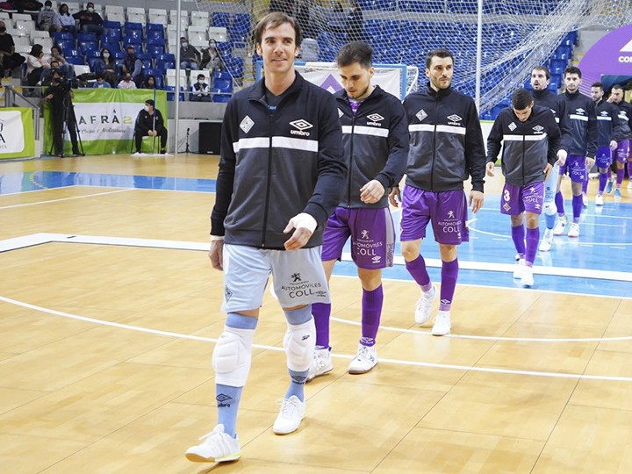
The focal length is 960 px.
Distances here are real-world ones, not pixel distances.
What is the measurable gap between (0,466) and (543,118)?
6.85 metres

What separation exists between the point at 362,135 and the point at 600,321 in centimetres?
278

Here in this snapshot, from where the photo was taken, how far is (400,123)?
6.04 meters

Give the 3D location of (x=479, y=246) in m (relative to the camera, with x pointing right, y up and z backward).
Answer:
(2.01, -0.11, -11.72)

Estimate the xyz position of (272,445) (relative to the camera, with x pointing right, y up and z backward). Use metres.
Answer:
(-0.21, -1.01, -4.65)

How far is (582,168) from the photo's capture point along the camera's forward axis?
1281 cm

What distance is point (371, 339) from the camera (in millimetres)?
6087

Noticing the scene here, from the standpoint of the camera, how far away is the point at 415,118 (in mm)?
7317

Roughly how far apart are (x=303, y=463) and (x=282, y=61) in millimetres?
1846

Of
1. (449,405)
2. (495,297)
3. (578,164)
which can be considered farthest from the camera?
(578,164)

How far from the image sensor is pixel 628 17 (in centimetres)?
2192

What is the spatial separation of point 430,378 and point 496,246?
609 centimetres

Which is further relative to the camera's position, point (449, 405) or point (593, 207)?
point (593, 207)

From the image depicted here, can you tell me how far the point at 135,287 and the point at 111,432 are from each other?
3895 millimetres

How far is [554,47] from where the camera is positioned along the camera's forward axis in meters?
21.4

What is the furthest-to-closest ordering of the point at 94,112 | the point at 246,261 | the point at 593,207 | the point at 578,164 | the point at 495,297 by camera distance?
the point at 94,112 → the point at 593,207 → the point at 578,164 → the point at 495,297 → the point at 246,261

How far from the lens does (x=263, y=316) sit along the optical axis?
7.61 metres

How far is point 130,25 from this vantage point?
2800 cm

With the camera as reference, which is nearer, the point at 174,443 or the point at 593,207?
the point at 174,443

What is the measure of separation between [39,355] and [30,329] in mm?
758

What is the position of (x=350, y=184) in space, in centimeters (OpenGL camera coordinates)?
(22, 33, -610)

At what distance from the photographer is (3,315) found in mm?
7367

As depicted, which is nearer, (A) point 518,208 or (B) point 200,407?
(B) point 200,407
